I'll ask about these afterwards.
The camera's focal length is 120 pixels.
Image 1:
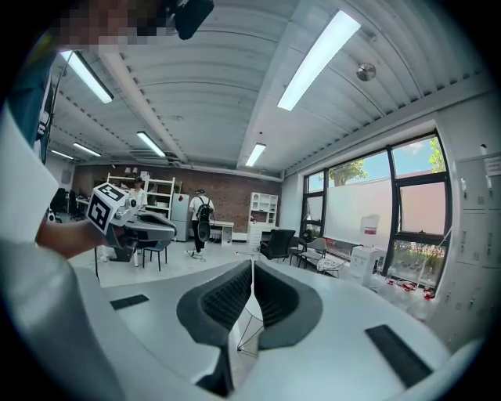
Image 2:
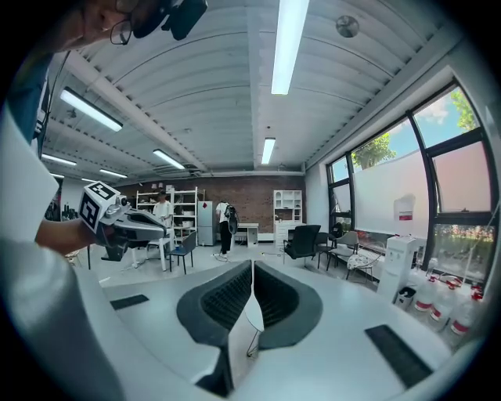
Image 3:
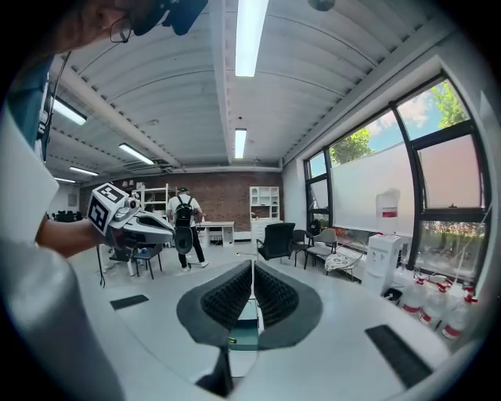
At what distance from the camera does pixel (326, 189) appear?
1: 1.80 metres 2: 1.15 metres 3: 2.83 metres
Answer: 3
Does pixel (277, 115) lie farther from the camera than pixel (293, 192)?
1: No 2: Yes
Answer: 1
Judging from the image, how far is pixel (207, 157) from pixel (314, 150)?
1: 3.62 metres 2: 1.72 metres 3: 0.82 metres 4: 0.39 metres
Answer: 1
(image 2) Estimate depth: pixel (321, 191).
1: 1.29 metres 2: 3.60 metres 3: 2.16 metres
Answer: 2
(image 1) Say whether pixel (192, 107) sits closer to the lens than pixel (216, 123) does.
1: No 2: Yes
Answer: 2
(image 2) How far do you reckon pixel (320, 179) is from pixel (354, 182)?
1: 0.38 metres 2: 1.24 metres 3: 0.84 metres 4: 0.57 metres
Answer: 2
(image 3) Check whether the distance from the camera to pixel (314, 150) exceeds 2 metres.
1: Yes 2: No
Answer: 1
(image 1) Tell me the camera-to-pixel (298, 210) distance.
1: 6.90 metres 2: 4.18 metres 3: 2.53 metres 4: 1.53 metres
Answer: 2
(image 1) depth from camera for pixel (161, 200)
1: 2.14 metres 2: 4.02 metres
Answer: 2
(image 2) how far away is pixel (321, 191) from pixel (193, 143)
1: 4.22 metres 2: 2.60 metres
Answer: 1
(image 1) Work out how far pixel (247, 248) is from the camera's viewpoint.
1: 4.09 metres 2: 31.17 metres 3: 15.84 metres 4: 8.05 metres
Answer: 1
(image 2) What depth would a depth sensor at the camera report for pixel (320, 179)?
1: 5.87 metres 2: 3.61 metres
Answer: 2
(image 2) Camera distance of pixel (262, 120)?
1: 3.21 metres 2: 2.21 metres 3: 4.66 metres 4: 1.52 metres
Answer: 2
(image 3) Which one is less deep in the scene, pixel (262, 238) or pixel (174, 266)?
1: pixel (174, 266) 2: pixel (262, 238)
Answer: 1
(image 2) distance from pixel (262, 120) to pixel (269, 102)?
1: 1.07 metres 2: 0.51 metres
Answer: 2
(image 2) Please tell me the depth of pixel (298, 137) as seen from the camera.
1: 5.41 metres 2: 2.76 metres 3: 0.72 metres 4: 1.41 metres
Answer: 2
